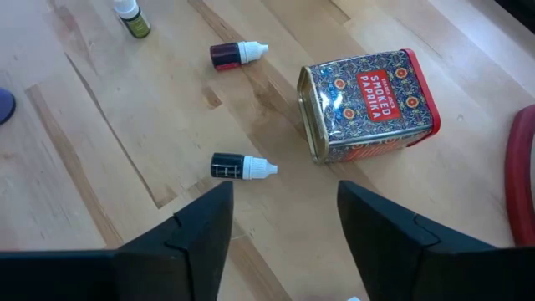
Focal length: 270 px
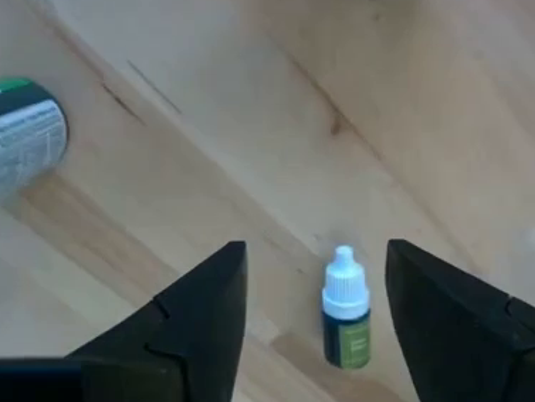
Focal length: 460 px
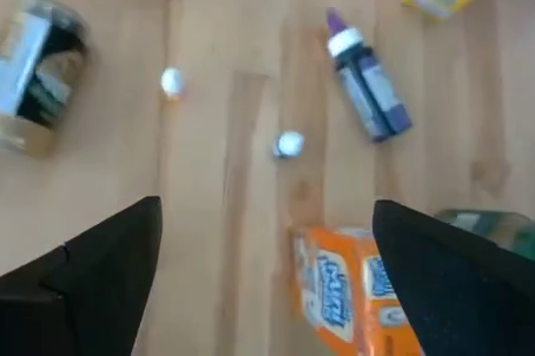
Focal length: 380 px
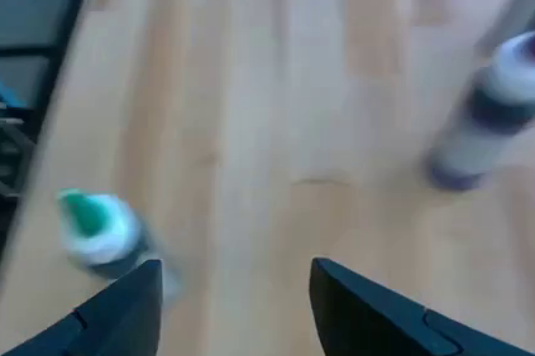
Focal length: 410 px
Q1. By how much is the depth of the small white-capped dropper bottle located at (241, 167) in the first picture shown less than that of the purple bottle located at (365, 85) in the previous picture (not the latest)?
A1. 107 millimetres

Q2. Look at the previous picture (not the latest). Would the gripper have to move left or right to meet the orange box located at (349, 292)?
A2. Right

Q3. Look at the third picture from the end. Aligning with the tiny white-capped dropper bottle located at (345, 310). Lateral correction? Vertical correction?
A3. Right: 13 millimetres, down: 46 millimetres

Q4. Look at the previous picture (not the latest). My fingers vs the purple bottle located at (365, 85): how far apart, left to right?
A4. Right: 95 millimetres

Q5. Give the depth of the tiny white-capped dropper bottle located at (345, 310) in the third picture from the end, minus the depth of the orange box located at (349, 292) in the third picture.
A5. -41 millimetres

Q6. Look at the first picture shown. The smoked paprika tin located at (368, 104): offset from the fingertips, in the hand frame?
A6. Right: 58 millimetres, up: 21 millimetres, forward: 86 millimetres

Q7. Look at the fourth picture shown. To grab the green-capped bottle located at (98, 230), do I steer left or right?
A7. Left

